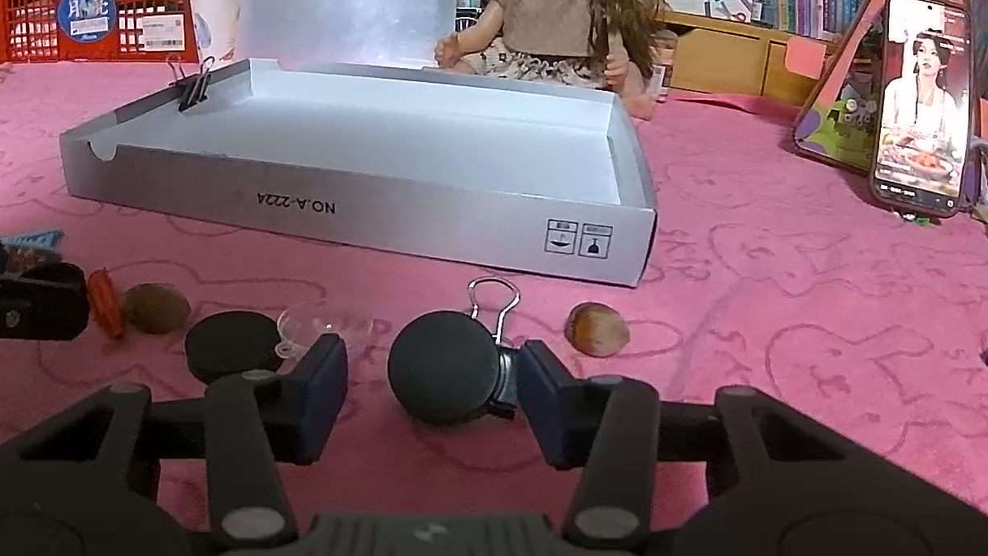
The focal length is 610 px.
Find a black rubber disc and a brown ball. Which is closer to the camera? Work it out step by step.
Black rubber disc: at (446, 355), depth ≈ 17.2 cm
Brown ball: at (594, 329), depth ≈ 20.2 cm
Comparison: 17.2 < 20.2
Closer: black rubber disc
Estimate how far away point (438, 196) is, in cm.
25.0
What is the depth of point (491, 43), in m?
0.594
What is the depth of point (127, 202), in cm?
28.9
